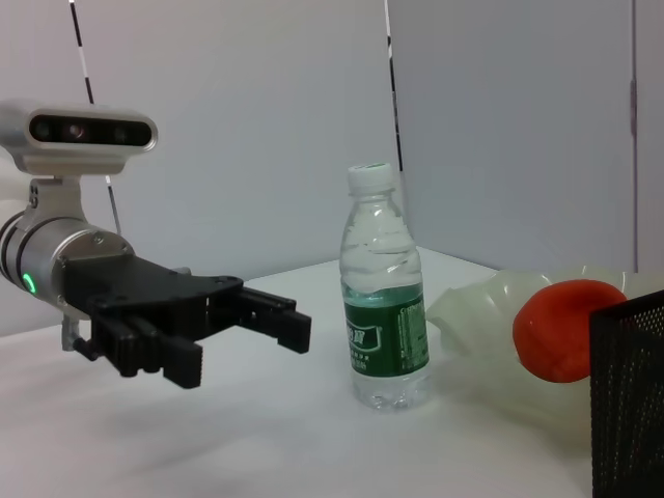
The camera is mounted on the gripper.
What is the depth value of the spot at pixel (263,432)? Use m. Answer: About 0.456 metres
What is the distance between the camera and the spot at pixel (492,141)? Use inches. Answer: About 28.8 inches
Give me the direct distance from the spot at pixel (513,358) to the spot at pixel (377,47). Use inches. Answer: About 21.2 inches
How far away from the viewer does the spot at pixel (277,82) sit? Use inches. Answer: About 33.0 inches
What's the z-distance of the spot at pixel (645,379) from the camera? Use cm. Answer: About 28.6 centimetres
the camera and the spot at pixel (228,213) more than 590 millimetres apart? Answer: Yes
